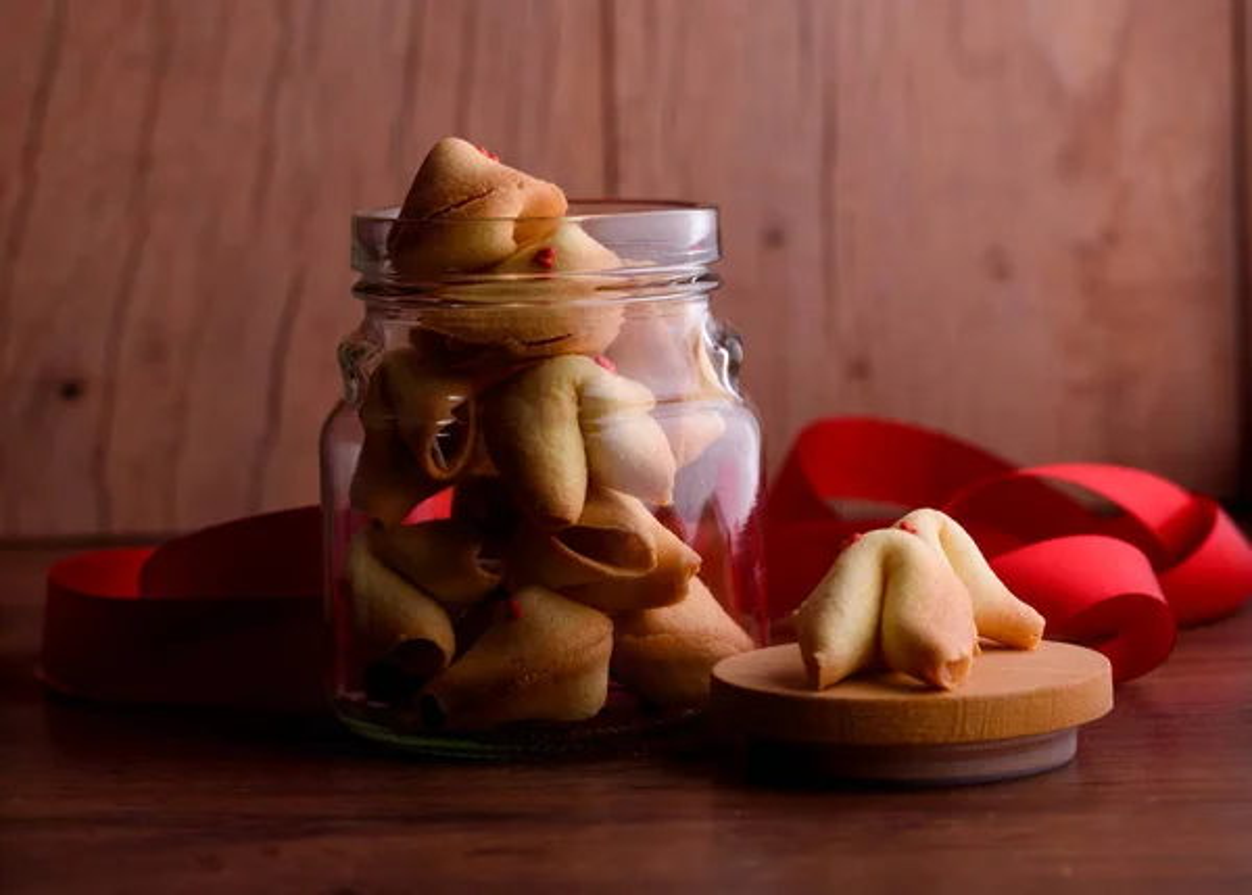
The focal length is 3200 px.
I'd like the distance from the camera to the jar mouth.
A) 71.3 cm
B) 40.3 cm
A)

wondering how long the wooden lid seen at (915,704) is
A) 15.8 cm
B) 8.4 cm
B)

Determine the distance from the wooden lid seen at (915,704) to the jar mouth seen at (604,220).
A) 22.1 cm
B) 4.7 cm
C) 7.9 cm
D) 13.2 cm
D)

